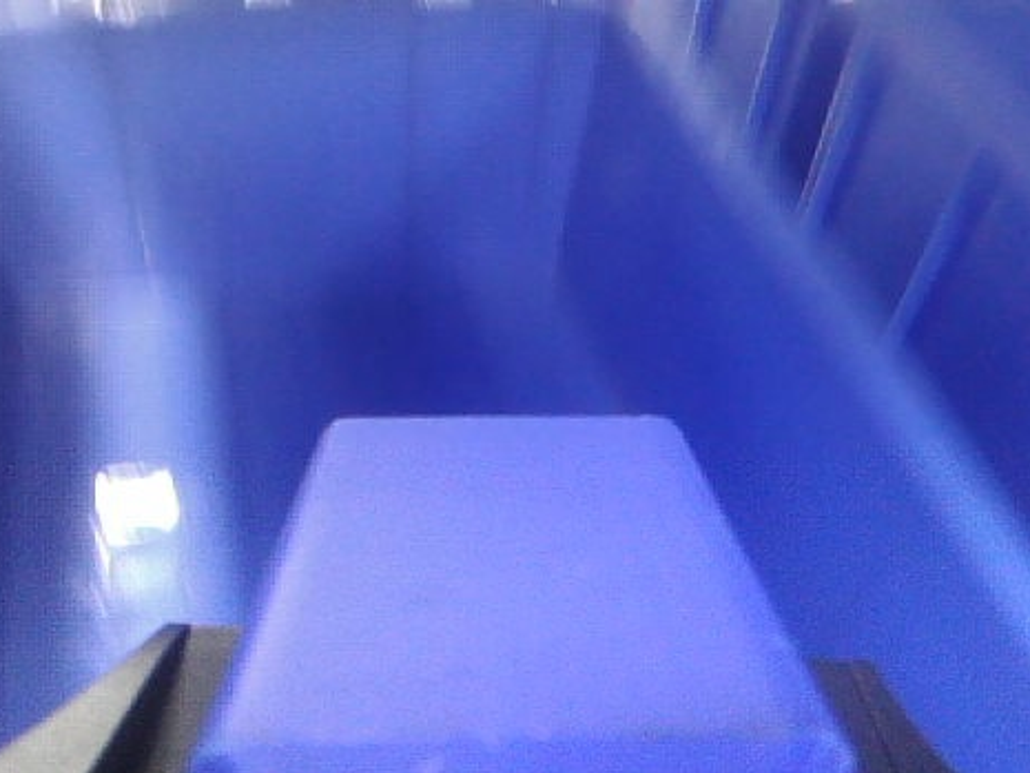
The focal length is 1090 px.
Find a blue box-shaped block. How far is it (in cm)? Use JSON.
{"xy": [523, 765], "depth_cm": 7.2}
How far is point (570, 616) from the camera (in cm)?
8.8
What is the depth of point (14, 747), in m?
0.09
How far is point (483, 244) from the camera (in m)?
0.59
